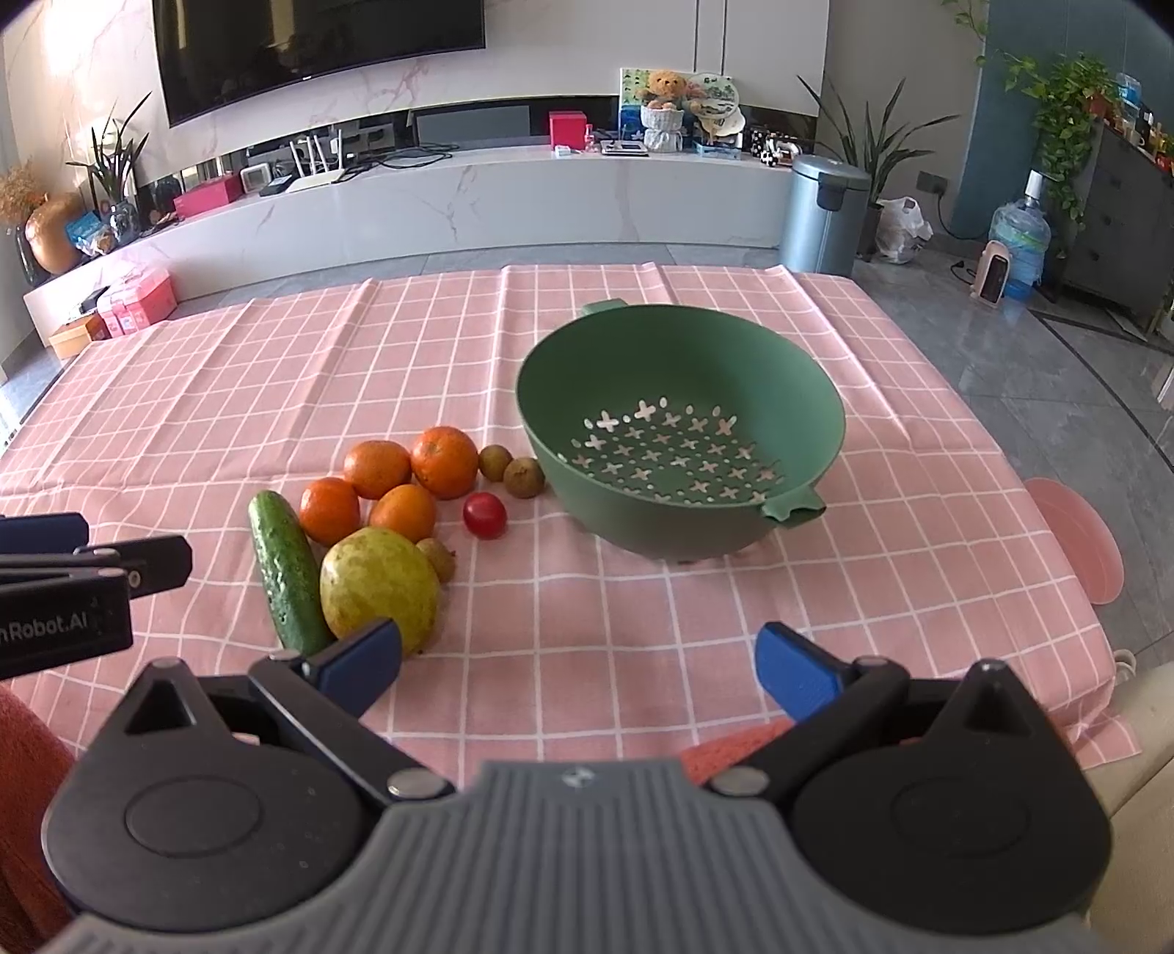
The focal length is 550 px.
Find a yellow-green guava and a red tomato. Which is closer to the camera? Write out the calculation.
Yellow-green guava: at (378, 591), depth ≈ 24.9 cm
Red tomato: at (485, 514), depth ≈ 33.1 cm
Depths: 24.9 < 33.1
Answer: yellow-green guava
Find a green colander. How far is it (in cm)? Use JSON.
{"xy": [679, 434], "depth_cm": 40.9}
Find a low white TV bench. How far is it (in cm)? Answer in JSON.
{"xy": [478, 206], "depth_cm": 157.8}
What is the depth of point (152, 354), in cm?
54.0
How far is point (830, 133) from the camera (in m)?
1.588
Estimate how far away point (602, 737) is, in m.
0.257
